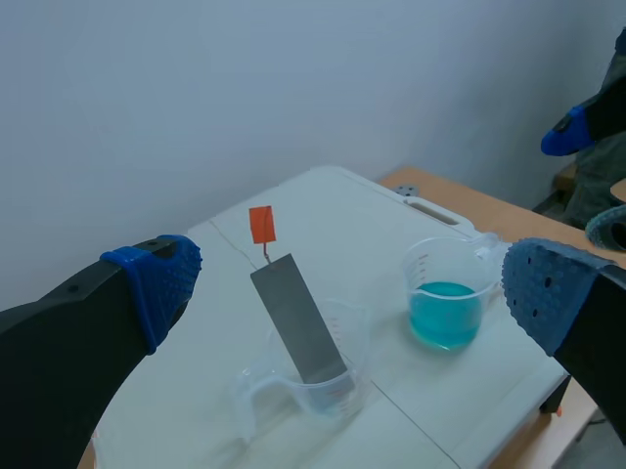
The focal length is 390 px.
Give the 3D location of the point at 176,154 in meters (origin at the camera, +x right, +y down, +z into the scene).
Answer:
(-0.249, -0.155, 0.683)

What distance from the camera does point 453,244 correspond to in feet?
1.401

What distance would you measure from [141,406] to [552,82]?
132.9 centimetres

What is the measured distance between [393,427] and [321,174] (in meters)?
0.511

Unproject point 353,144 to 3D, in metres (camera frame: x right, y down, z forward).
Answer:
(0.084, -0.219, 0.862)

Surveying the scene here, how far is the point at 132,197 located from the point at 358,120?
1.589 feet

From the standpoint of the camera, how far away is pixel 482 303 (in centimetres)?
38.4

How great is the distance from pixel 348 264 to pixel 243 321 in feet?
0.538

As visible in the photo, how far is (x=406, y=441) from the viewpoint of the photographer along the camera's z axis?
13.48 inches

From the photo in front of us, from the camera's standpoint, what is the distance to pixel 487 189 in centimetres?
121.7

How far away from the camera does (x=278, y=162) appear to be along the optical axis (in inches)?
31.08

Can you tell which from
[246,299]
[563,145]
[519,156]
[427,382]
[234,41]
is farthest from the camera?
[519,156]

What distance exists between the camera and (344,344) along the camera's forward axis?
1.417 feet

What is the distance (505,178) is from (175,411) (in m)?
1.198

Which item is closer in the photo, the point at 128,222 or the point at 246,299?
the point at 246,299

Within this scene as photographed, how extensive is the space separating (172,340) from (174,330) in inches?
0.62

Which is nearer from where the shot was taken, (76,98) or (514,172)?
(76,98)

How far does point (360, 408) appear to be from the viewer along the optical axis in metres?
0.372

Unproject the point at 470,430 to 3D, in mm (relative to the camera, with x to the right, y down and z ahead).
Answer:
(138, 169, 341)

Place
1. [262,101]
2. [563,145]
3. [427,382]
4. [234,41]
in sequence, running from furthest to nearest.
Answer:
[262,101] → [234,41] → [427,382] → [563,145]

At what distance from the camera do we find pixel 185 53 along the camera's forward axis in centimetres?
61.0

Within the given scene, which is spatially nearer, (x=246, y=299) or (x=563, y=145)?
(x=563, y=145)

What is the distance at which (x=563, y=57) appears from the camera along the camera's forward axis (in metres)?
1.110
